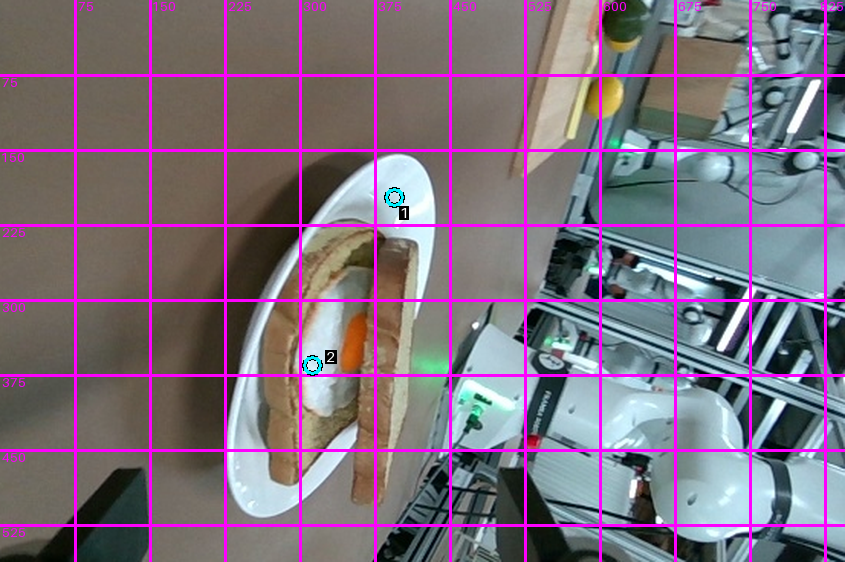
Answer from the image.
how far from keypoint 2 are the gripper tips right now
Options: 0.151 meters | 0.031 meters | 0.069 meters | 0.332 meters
0.151 meters
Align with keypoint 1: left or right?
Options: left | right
right
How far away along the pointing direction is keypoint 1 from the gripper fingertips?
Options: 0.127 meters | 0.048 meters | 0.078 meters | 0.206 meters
0.206 meters
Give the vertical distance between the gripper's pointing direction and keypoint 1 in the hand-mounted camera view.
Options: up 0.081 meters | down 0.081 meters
up 0.081 meters
